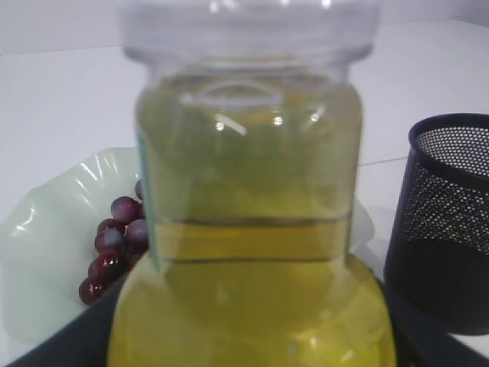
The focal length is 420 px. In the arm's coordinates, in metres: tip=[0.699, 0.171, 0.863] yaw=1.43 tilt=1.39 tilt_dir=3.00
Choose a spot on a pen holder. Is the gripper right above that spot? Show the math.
Pen holder: at (457, 237)
Where the gripper would land: below the image
Offset right in the image ≈ 0.107 m
Offset up in the image ≈ 0.086 m
Image right, in the arm's axes = (cos(yaw), sin(yaw)) = (cos(1.43), sin(1.43)) = (0.140, 0.990)
Image up, in the arm's axes = (-sin(yaw), cos(yaw)) = (-0.990, 0.140)
Move = offset right × image right + offset up × image up = 0.107 × (0.140, 0.990) + 0.086 × (-0.990, 0.140) = (-0.070, 0.118) m
Target = tip + move = (0.699, 0.171) + (-0.070, 0.118) = (0.629, 0.289) m
Length of the move = √((-0.070)² + 0.118²) = 0.137 m
Lined up (within 0.02 m)? 0.137 ≥ 0.02, so no
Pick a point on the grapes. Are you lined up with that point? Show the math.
Grapes: at (114, 246)
Where the gripper would land: below the image
Offset right in the image ≈ -0.084 m
Offset up in the image ≈ 0.122 m
Image right, in the arm's axes = (cos(yaw), sin(yaw)) = (cos(1.43), sin(1.43)) = (0.140, 0.990)
Image up, in the arm's axes = (-sin(yaw), cos(yaw)) = (-0.990, 0.140)
Move = offset right × image right + offset up × image up = -0.084 × (0.140, 0.990) + 0.122 × (-0.990, 0.140) = (-0.133, -0.066) m
Target = tip + move = (0.699, 0.171) + (-0.133, -0.066) = (0.566, 0.105) m
Length of the move = √((-0.133)² + (-0.066)²) = 0.148 m
Lined up (within 0.02 m)? 0.148 ≥ 0.02, so no
